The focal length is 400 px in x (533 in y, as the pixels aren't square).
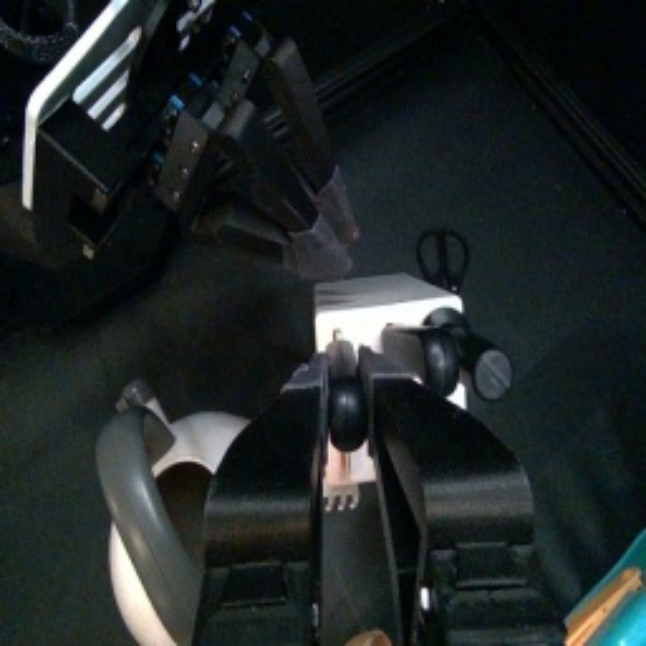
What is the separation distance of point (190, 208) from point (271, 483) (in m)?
0.12

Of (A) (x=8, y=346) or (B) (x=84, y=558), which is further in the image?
(A) (x=8, y=346)

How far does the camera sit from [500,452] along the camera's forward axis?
77mm

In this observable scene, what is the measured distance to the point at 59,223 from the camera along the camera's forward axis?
135mm

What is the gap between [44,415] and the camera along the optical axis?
32.2cm

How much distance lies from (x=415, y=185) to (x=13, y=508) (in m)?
0.39

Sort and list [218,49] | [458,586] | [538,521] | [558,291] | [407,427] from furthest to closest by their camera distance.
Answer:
[558,291]
[538,521]
[218,49]
[407,427]
[458,586]

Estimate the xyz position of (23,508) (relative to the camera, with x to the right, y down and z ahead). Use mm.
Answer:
(-229, 107, 298)

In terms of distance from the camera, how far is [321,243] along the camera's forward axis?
18.4cm

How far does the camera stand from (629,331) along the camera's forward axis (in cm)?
32.2

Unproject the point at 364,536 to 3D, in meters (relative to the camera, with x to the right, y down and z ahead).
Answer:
(0.028, 0.114, 0.280)

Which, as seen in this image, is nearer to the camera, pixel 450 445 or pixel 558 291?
pixel 450 445

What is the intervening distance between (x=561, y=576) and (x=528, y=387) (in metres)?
0.10

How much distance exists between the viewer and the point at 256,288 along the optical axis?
352 mm

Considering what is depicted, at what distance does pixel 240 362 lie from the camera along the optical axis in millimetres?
330

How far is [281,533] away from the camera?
70mm

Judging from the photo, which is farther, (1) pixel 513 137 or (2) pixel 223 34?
(1) pixel 513 137

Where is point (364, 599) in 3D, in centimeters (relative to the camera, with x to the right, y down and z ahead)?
(2.7, 14.1, 26.7)

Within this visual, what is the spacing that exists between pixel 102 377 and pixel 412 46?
15.72 inches

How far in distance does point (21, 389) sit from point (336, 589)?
0.941 feet

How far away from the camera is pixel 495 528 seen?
0.07 metres

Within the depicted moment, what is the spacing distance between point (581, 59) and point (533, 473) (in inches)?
11.41

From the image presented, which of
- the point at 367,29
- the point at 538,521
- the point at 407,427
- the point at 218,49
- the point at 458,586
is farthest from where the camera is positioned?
the point at 367,29
